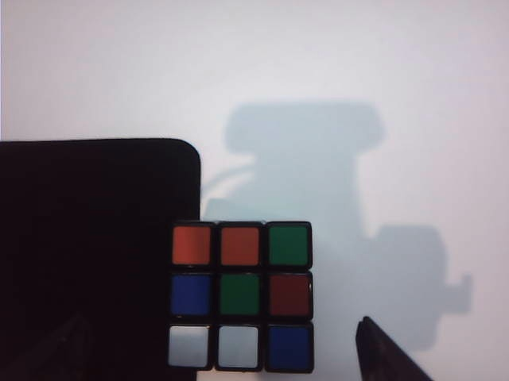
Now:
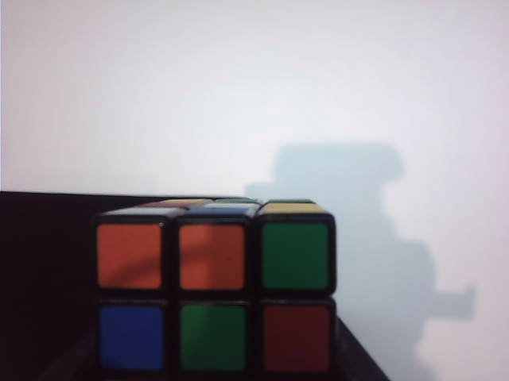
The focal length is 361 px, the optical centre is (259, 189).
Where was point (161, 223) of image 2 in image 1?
moved
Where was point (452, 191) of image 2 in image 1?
[416, 118]
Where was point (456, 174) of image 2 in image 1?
[421, 97]
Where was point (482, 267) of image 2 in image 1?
[451, 208]
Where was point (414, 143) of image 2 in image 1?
[372, 60]
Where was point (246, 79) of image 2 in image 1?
out of view
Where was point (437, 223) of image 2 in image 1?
[399, 158]
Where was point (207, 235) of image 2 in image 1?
moved
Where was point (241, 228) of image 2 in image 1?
moved
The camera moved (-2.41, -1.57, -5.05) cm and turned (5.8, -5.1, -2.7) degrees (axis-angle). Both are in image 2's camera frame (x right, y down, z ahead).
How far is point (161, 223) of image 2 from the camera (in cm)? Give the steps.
In image 1: it moved, so can't triangulate
Estimated depth ≈ 8.6 cm
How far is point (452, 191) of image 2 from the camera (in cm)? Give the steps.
In image 1: (416, 118)
Lens distortion: small
Without the rotation = (416, 118) rotated by (-5.8, 5.1, 2.7) degrees = (456, 161)
Disparity in y = 161 - 191 = -30 px
Pixels from centre = 161 - 189 = -28 px
Depth = (focal length × move down - pixels from centre × move ahead) / disparity = (361 × (-1.57) - (-28) × (-5.05)) / (-30) = (-566.77 - 141.4) / (-30) = -708.17 / (-30) = 23.6 cm
